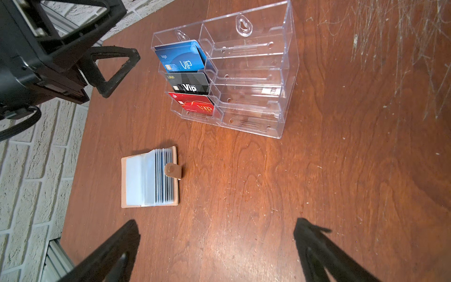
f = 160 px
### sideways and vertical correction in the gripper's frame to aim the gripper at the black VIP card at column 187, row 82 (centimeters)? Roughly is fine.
left: 5 centimeters / up: 5 centimeters

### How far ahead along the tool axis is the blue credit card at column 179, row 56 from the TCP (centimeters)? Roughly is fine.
18 centimeters

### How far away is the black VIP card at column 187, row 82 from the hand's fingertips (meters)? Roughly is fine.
0.20 meters

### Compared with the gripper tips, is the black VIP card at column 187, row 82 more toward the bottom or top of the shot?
top

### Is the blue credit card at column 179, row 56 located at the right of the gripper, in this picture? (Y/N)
N

